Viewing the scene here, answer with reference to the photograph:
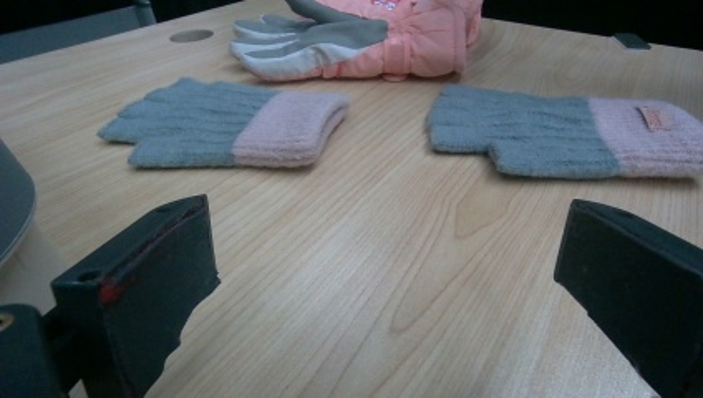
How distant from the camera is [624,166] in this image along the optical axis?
197 millimetres

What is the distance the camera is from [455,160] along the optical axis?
8.56 inches

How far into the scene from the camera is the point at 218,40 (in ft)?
1.33

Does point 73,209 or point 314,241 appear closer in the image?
point 314,241

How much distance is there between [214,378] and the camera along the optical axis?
0.12m

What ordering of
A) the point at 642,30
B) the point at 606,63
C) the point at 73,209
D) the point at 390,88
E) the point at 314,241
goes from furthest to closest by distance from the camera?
the point at 642,30
the point at 606,63
the point at 390,88
the point at 73,209
the point at 314,241

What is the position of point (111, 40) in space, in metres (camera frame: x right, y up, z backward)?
(-0.276, 0.183, -0.413)

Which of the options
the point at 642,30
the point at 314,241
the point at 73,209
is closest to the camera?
the point at 314,241

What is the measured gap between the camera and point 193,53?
37.1 cm

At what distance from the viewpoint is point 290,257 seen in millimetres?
162

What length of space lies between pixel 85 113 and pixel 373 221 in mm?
249

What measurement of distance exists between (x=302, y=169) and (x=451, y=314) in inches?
4.62

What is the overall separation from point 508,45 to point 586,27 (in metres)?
0.13

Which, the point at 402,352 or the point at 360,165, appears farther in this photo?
the point at 360,165

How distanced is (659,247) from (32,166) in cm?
30.0

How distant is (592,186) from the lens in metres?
0.20

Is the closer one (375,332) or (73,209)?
(375,332)

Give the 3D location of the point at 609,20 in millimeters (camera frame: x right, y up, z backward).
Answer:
(298, 204, -408)

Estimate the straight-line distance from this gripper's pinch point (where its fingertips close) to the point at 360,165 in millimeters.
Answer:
106

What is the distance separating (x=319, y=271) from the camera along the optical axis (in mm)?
155

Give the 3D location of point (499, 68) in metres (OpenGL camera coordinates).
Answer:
(0.136, 0.117, -0.323)

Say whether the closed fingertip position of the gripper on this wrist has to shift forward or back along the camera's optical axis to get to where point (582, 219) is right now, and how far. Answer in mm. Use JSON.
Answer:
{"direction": "back", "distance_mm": 32}

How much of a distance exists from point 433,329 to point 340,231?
2.47 inches

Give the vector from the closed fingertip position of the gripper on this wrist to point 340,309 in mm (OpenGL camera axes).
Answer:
(-14, -37, -28)

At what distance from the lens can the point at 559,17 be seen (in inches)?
16.96

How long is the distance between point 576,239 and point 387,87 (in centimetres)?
24.0

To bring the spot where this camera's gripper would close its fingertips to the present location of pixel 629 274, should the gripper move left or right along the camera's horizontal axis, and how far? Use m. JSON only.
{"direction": "right", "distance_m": 0.044}
